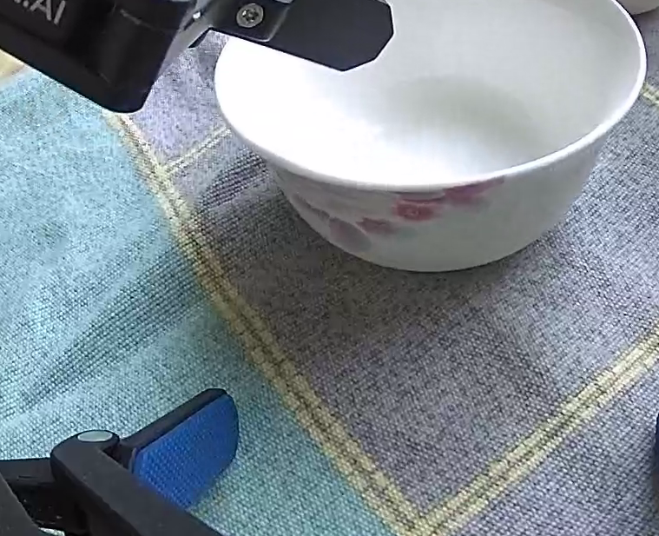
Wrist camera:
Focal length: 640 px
The real-world distance between the spot at <129, 292> and the spot at <191, 89> is approximately 96 mm.
The estimated distance from the spot at <455, 453> to the spot at <174, 154> is 140 mm.
The camera depth at the spot at <43, 341> is 181 mm.
For the spot at <174, 154> versus the spot at <455, 453>, closer to the camera is the spot at <455, 453>.
For the spot at <129, 292> versus the spot at <494, 426>, closer to the camera is the spot at <494, 426>.
The spot at <465, 449> and the spot at <43, 341> sit about 125 mm from each other.
The spot at <191, 89> has a depth from the camera of 244 mm.
Measured from the camera, the spot at <465, 449> is 145 mm away.
